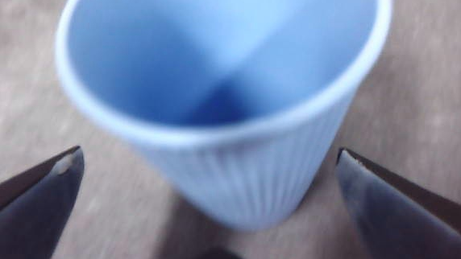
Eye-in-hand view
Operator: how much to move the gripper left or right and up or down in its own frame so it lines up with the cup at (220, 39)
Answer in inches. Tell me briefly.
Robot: You'd move 0.1 inches right and 1.5 inches up.
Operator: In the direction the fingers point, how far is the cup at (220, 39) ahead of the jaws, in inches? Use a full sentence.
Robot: The approach depth from the fingertips to the cup at (220, 39) is about 0.8 inches.
